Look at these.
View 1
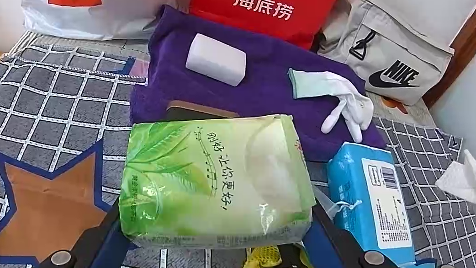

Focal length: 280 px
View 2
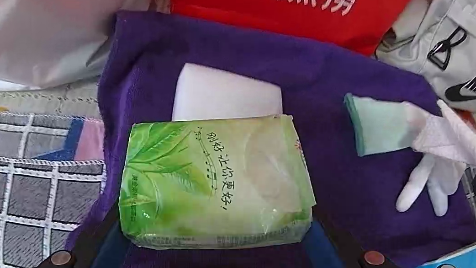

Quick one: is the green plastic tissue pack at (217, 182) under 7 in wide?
Yes.
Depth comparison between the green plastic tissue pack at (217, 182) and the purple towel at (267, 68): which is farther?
The purple towel.
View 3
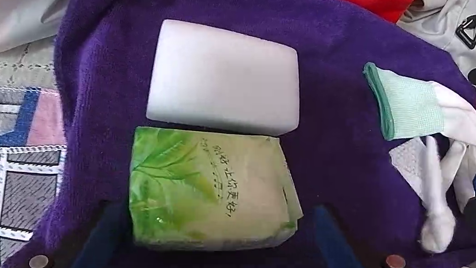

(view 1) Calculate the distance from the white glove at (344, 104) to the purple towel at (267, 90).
Approximately 4.8 in.
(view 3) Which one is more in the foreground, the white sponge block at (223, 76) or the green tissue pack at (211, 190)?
The green tissue pack.
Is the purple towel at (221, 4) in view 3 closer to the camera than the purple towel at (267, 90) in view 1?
Yes.
